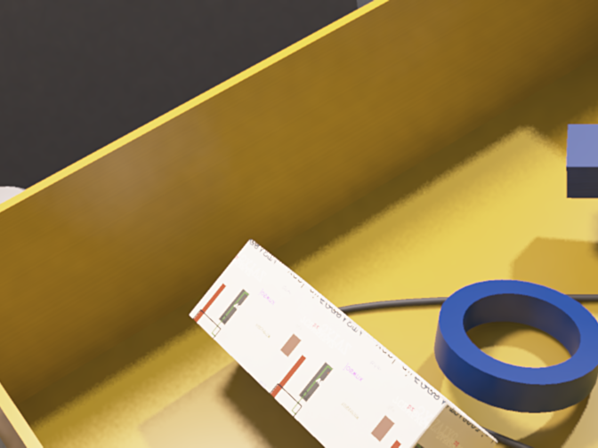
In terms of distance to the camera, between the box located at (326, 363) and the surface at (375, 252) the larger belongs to the surface at (375, 252).
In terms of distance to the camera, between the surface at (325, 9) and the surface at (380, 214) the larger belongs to the surface at (325, 9).
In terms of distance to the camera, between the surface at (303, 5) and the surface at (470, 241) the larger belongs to the surface at (303, 5).
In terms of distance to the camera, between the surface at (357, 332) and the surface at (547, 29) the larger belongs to the surface at (547, 29).
